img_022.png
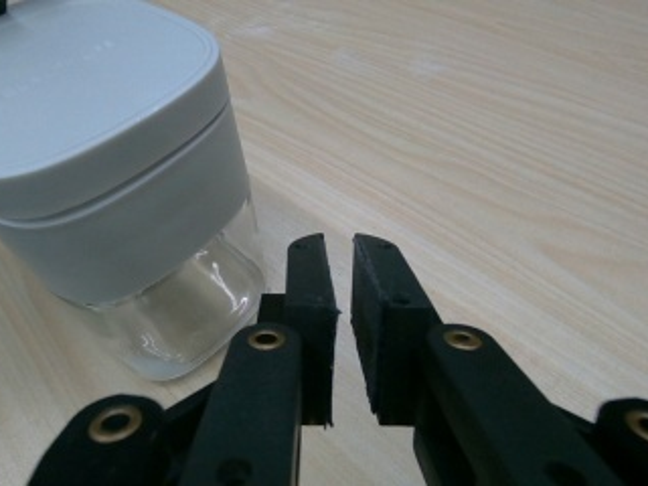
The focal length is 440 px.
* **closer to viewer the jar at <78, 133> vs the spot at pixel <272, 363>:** The spot at pixel <272, 363>
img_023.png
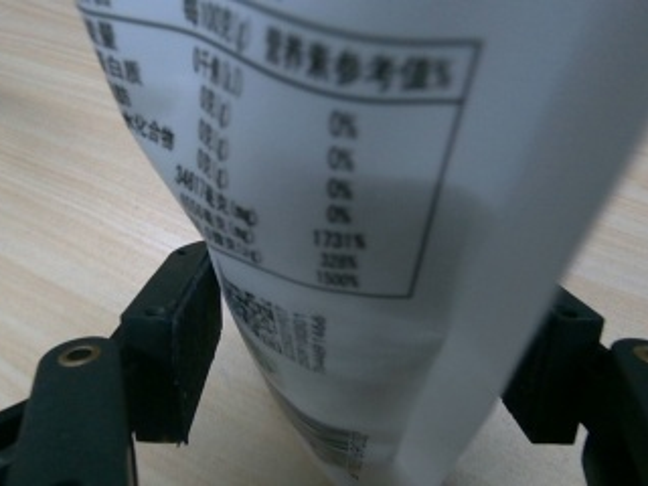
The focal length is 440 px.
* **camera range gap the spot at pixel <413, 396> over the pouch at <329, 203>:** 2.6 centimeters
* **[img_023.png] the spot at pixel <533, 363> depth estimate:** 7.5 centimeters
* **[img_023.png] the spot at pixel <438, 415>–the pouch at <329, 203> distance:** 4.7 centimeters
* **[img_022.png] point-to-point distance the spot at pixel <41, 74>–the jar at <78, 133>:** 2.8 centimeters
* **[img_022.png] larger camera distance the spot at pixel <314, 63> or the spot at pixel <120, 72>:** The spot at pixel <314, 63>
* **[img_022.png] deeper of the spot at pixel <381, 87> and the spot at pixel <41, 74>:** The spot at pixel <381, 87>
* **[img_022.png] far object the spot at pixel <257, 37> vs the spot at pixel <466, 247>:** The spot at pixel <257, 37>
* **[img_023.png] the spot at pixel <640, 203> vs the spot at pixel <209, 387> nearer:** The spot at pixel <209, 387>
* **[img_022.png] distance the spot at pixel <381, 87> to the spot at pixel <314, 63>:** 5.5 centimeters
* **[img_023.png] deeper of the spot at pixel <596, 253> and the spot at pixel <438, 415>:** The spot at pixel <596, 253>
